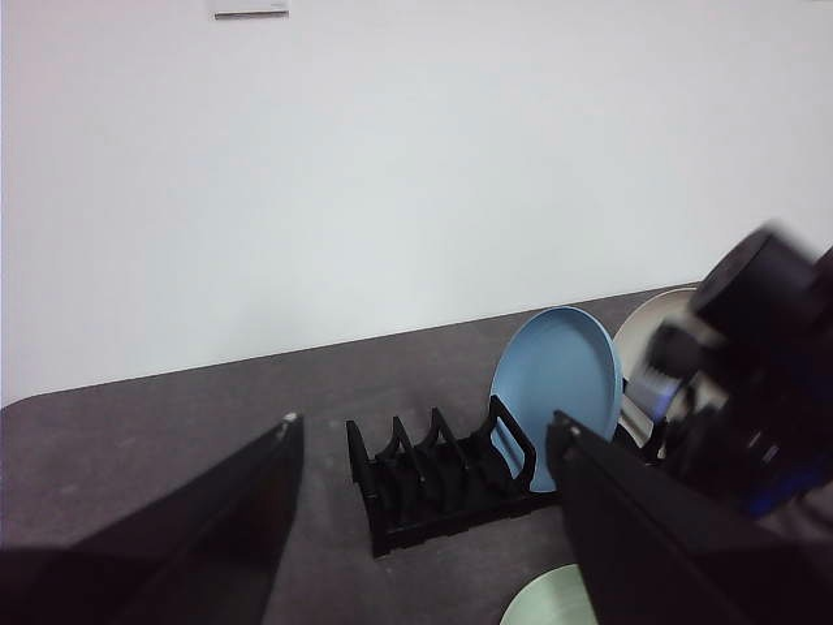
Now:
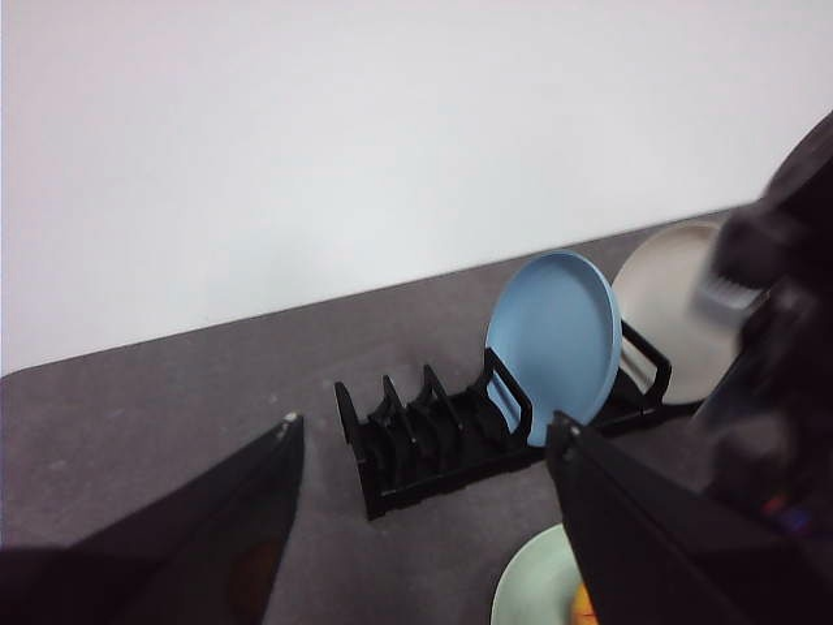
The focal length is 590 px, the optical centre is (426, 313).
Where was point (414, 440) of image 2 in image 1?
[423, 479]
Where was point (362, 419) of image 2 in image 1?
[370, 458]
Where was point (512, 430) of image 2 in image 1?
[514, 476]
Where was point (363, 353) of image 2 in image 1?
[371, 396]
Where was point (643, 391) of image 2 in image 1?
[640, 445]
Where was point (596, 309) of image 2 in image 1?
[598, 361]
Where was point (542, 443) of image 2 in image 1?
[543, 489]
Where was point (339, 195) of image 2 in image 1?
[356, 246]
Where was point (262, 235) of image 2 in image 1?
[280, 278]
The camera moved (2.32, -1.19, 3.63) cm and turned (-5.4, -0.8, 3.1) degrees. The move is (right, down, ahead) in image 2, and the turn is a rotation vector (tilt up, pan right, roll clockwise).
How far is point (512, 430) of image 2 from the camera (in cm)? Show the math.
Same point in image 1: (514, 476)
Lens distortion: small
Corrected for the turn = (514, 476) rotated by (5.4, 0.8, -3.1) degrees = (528, 413)
Shift in y = 413 - 430 = -17 px
Pixels from centre = 413 - 313 = 100 px
Depth = (focal length * move down - pixels from centre * move ahead) / shift = (590 * (-1.19) - 100 * 3.63) / (-17) = (-702.1 - 363) / (-17) = -1065.1 / (-17) = 62.7 cm
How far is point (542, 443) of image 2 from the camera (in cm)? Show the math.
Same point in image 1: (543, 489)
Lens distortion: small
Corrected for the turn = (543, 489) rotated by (5.4, 0.8, -3.1) degrees = (557, 424)
Shift in y = 424 - 443 = -19 px
Pixels from centre = 424 - 313 = 111 px
Depth = (focal length * move down - pixels from centre * move ahead) / shift = (590 * (-1.19) - 111 * 3.63) / (-19) = (-702.1 - 402.93) / (-19) = -1105.03 / (-19) = 58.2 cm
